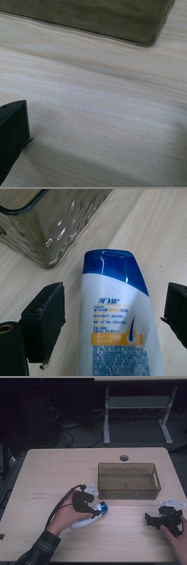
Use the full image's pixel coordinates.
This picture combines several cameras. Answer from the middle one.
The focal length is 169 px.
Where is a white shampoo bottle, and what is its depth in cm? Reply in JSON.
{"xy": [118, 332], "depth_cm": 11.0}
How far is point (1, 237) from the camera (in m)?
0.147
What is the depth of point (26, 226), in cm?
10.0
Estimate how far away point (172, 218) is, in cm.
18.7
